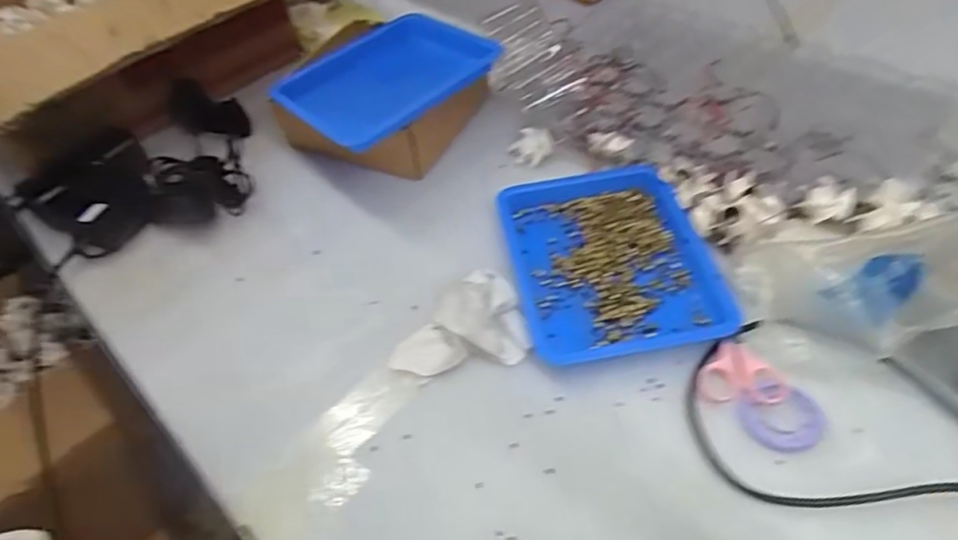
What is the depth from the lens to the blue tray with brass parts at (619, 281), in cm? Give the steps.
Edges: (518, 298), (718, 264)
Real size across the line of sight ≈ 19.0 cm
Size in the image = √((718 − 518)² + (298 − 264)²) = 203 px
Focal length ≈ 610 px
Depth = focal length × real size ÷ size in the image = 610 × 19.0 ÷ 203 = 57.1 cm
